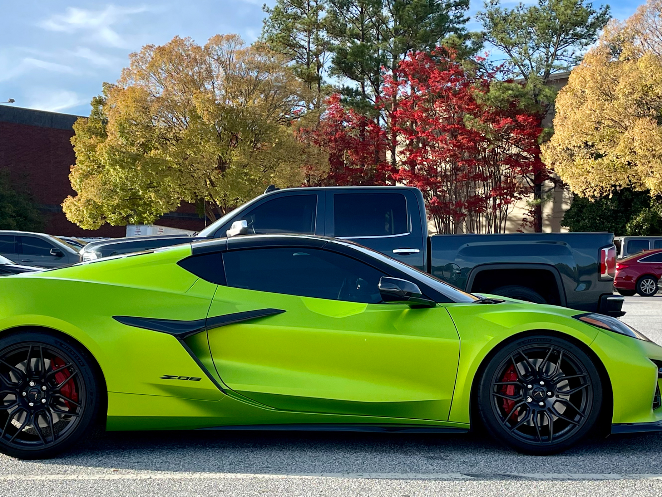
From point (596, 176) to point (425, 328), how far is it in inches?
1139

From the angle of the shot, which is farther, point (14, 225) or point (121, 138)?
point (14, 225)

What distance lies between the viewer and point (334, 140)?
38607mm

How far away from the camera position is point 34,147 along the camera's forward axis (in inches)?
2183

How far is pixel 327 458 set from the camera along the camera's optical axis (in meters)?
4.81

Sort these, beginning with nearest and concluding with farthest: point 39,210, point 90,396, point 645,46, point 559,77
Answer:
point 90,396 < point 645,46 < point 559,77 < point 39,210

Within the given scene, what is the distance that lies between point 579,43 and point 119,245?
3806 cm

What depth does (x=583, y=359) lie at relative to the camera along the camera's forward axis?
15.8 ft

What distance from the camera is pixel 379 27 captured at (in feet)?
151

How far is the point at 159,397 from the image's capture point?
15.4 ft

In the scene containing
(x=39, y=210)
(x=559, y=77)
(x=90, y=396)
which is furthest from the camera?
(x=39, y=210)

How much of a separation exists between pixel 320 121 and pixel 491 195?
29.8 ft

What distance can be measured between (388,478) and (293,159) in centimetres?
3061

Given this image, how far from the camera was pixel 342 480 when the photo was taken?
431 centimetres

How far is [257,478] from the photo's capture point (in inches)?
170

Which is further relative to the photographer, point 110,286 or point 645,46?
point 645,46

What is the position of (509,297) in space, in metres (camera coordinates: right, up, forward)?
(1.84, -0.51, 8.31)

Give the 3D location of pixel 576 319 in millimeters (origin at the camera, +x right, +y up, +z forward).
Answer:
(1511, -440, 4955)

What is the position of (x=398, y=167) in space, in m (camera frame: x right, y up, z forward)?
(3.41, 4.11, 40.65)

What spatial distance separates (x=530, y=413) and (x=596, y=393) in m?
0.40

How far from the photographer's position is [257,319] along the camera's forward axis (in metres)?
4.79

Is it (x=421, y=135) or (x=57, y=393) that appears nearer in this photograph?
(x=57, y=393)

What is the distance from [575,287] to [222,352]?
492 centimetres
